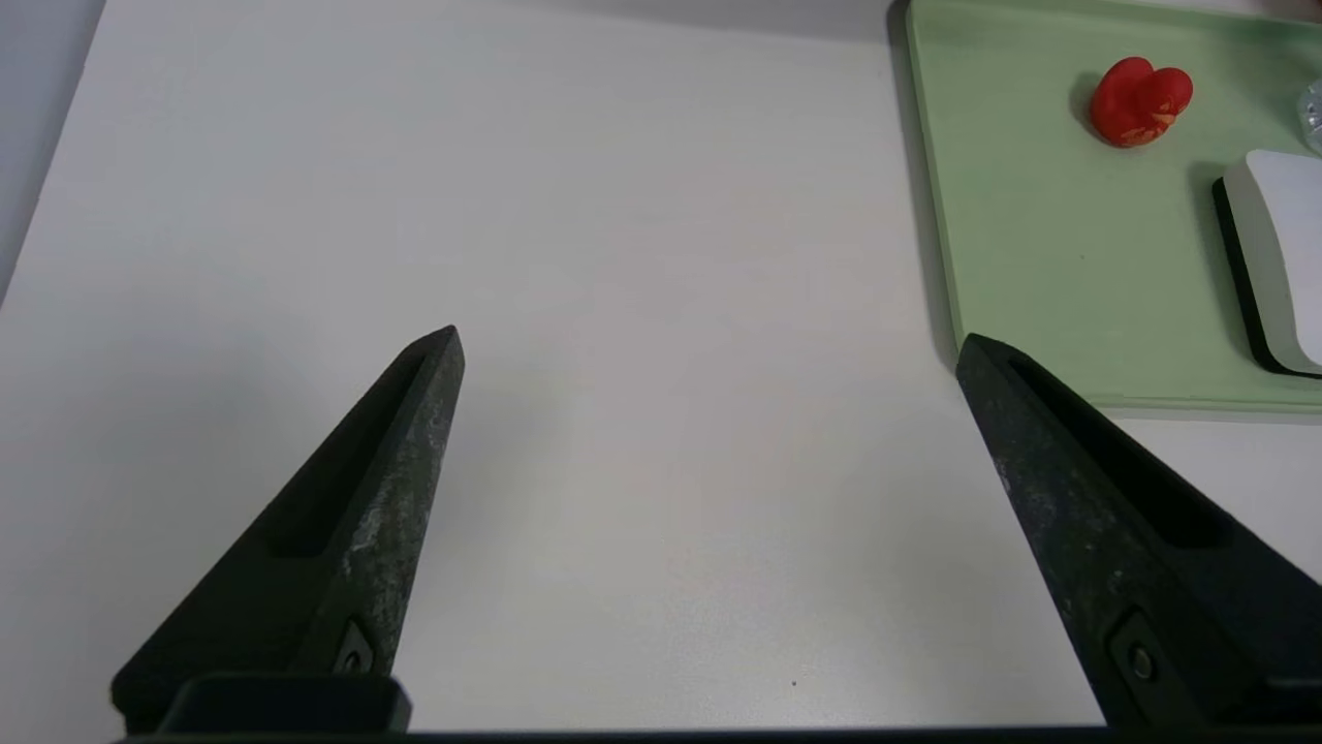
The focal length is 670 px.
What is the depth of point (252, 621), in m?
0.066
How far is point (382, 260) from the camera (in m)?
0.304
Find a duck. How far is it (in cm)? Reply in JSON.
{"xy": [1138, 99], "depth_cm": 36.4}
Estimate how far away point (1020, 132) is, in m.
0.381
